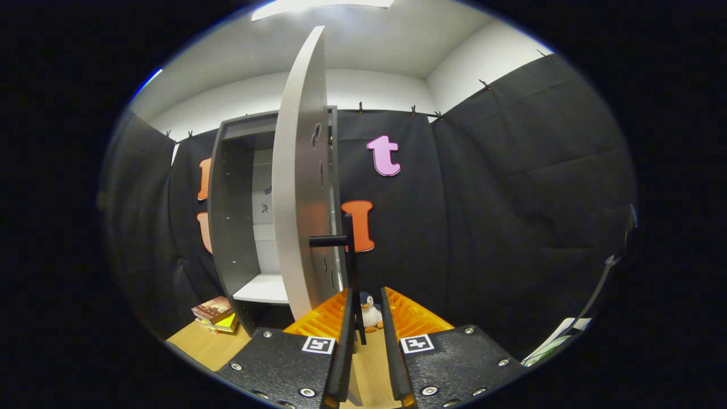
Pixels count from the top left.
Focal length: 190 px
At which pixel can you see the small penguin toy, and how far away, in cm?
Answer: <371, 314>, 66.0 cm
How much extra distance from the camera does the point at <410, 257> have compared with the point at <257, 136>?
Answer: 52.8 cm.
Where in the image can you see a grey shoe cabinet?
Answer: <230, 216>
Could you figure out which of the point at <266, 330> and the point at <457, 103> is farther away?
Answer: The point at <457, 103>.
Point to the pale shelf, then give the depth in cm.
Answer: <264, 289>, 49.2 cm
